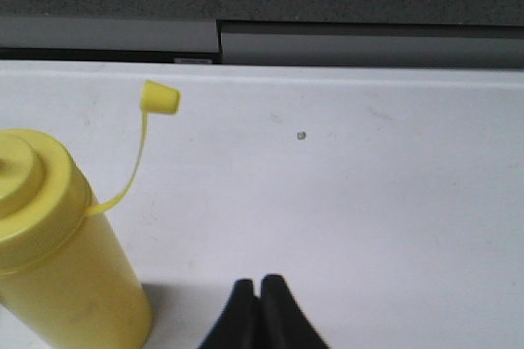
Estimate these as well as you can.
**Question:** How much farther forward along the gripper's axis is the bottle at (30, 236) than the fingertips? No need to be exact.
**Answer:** Roughly 7 centimetres.

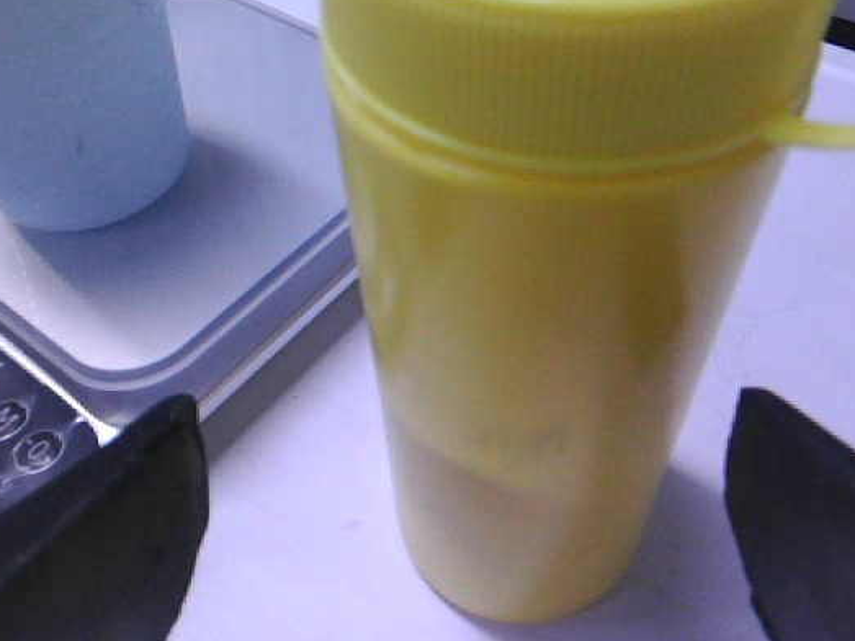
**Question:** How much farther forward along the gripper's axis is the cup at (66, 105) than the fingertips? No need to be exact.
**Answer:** Roughly 9 centimetres.

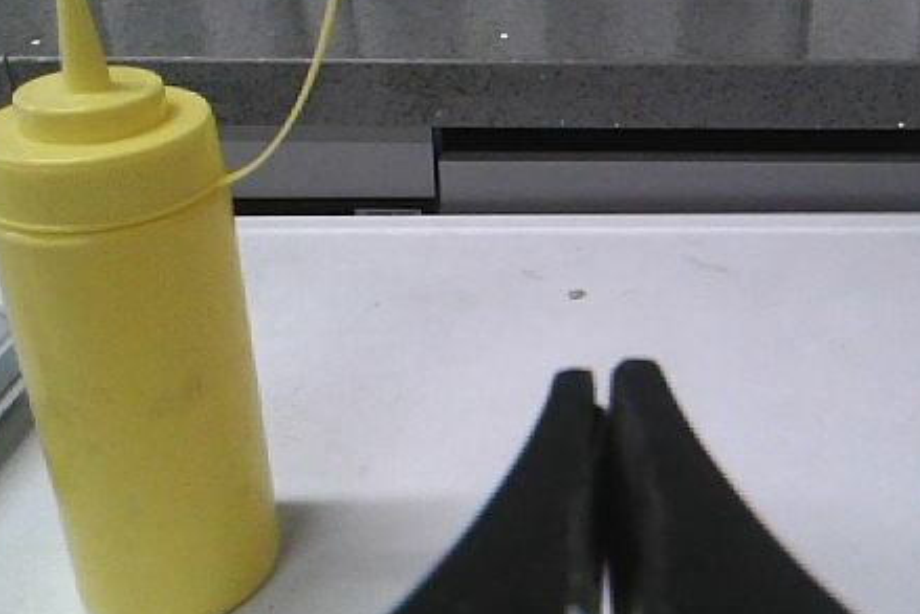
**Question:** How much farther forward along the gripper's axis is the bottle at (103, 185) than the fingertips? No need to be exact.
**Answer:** Roughly 15 centimetres.

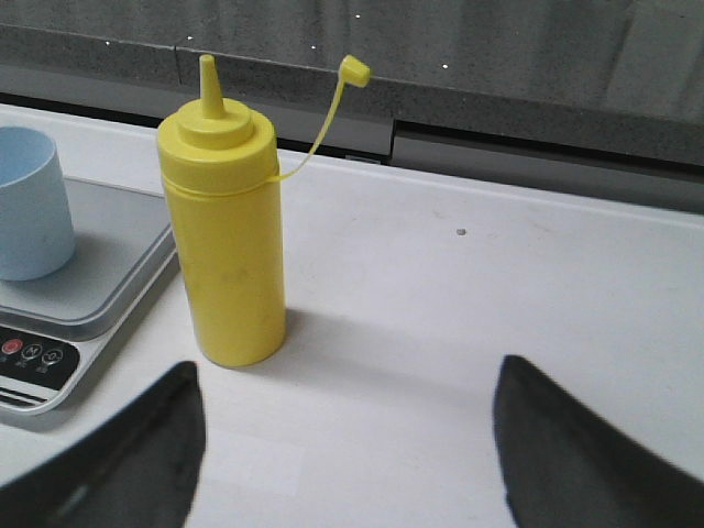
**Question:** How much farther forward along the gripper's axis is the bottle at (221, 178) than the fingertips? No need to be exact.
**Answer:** Roughly 16 centimetres.

